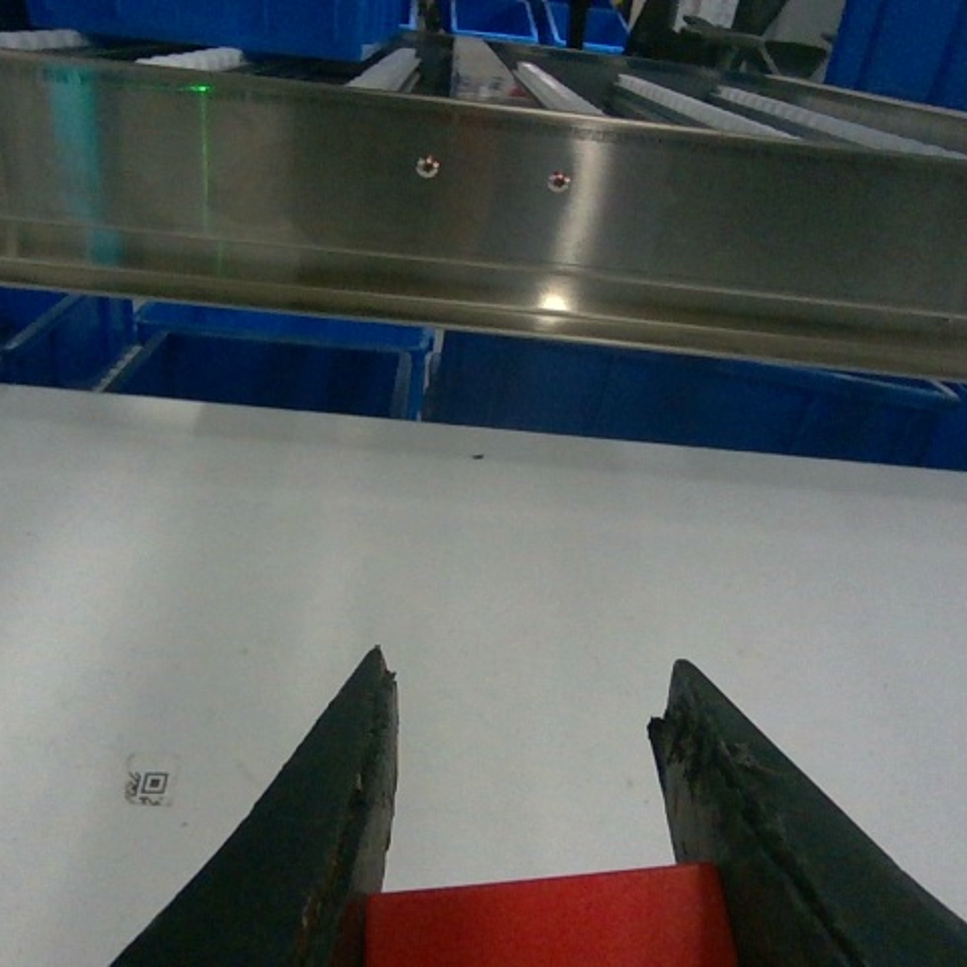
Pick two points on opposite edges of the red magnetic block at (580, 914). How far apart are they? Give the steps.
Real size ≈ 3.5 cm
Endpoints: (367, 914), (726, 914)
Size in pixels = 726 − 367 = 359 px
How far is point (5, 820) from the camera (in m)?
0.273
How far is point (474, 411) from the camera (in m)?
0.757
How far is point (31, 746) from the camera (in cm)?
29.3
